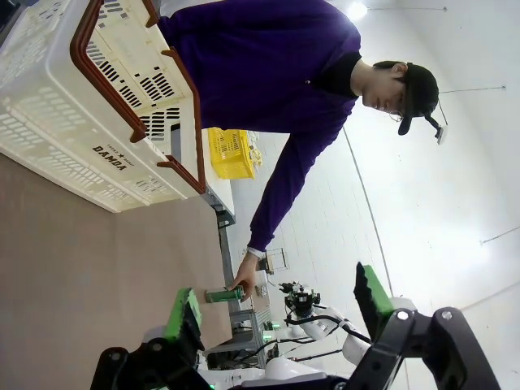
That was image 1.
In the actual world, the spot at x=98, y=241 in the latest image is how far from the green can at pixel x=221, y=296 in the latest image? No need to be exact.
654 millimetres
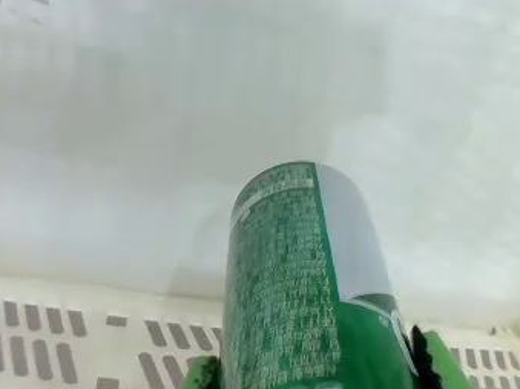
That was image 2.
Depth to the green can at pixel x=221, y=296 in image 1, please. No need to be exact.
1057 millimetres
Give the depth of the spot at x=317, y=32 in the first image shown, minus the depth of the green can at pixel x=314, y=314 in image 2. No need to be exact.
677 millimetres
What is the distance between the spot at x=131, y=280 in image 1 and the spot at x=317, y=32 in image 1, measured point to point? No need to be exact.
861 millimetres
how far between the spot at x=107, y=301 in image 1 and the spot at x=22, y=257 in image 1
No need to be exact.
207 millimetres
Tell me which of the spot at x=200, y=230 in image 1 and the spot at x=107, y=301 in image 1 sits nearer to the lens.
The spot at x=107, y=301 in image 1
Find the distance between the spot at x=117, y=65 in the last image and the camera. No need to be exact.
236 millimetres
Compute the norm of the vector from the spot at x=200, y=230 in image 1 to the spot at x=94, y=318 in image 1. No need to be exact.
707 millimetres
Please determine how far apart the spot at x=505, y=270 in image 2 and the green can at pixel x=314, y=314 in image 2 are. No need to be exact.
229 millimetres
